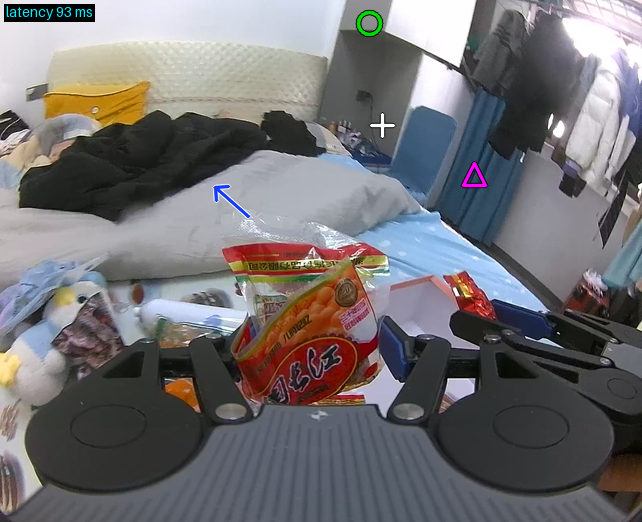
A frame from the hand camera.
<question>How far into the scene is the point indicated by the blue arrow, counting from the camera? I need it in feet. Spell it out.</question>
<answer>Two feet.</answer>
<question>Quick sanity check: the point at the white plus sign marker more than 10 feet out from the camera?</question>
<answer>No.</answer>
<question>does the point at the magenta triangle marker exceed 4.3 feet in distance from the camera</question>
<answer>Yes.</answer>
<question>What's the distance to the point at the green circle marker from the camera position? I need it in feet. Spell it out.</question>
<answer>Five feet.</answer>
